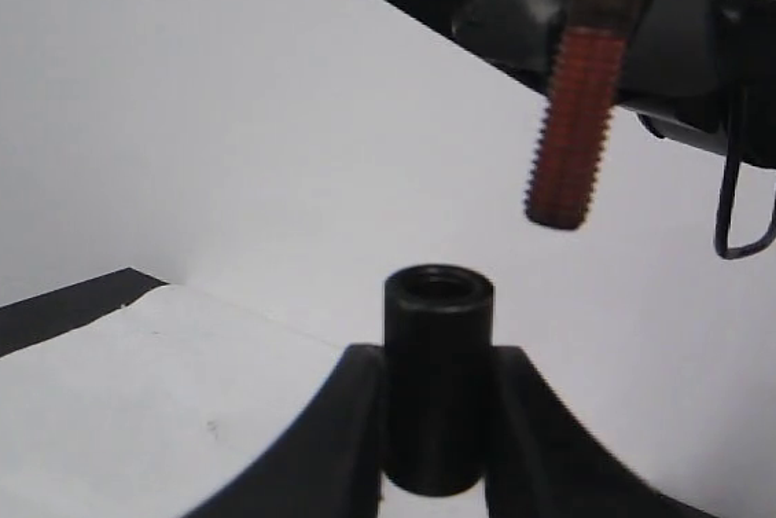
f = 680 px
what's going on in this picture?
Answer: a gripper holds a black hollow cylinder upright near a white surface, with a reddish threaded rod hanging down from dark equipment at the upper right.
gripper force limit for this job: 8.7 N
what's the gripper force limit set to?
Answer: 8.7 N
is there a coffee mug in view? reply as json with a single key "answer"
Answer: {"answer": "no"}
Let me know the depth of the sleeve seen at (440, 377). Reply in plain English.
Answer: Measured from the camera, the sleeve seen at (440, 377) is 10.2 centimeters away.
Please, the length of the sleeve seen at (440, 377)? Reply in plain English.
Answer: Taking its longest dimension, the sleeve seen at (440, 377) measures about 3.6 centimeters.
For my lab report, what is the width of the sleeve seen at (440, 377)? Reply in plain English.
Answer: The sleeve seen at (440, 377) has a width of 1.7 centimeters.
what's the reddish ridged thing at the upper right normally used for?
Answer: screwing into a threaded hole to fasten parts
